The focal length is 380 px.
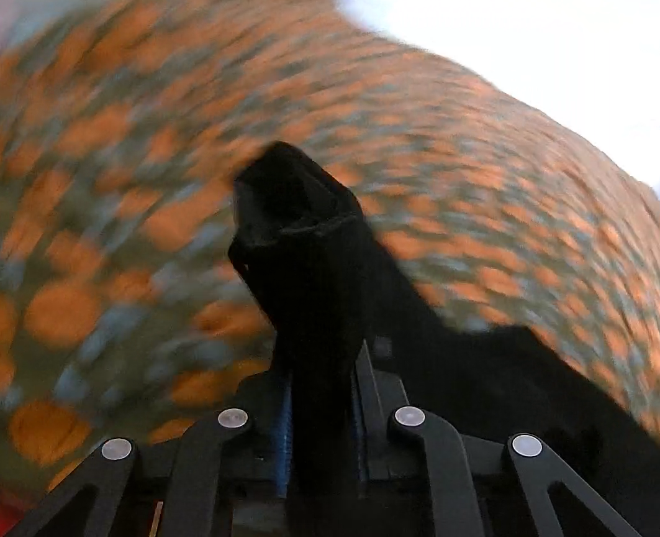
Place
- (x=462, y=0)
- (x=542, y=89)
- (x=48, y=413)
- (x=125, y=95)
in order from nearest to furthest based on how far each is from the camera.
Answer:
(x=48, y=413) → (x=125, y=95) → (x=462, y=0) → (x=542, y=89)

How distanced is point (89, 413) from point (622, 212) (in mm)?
1162

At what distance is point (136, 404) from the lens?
20.0cm

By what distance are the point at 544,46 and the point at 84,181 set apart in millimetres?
1902

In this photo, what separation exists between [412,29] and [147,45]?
1.383m

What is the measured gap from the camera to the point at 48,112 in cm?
33.2

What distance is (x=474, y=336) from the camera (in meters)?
0.322

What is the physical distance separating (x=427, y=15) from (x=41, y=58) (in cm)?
153.4

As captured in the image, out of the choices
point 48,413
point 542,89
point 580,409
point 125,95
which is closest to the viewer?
point 48,413

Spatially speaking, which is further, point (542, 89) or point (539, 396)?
point (542, 89)

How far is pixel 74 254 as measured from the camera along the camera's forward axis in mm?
257

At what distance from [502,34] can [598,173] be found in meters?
0.833

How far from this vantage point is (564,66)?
1419mm

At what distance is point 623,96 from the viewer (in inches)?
55.73

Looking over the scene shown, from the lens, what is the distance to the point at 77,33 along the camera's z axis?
38.8 centimetres

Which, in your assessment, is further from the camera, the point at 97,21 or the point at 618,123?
the point at 618,123

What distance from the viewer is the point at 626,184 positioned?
1.117 m

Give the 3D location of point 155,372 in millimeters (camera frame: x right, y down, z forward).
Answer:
(-110, 68, 219)

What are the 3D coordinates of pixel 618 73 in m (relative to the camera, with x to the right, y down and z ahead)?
(1.480, -0.948, 1.330)

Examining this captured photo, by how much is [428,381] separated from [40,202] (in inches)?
14.35

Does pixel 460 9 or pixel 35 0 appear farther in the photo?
pixel 460 9

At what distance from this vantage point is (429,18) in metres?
1.373

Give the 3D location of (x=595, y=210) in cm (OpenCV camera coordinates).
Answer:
(62.0, -12.4, 72.7)
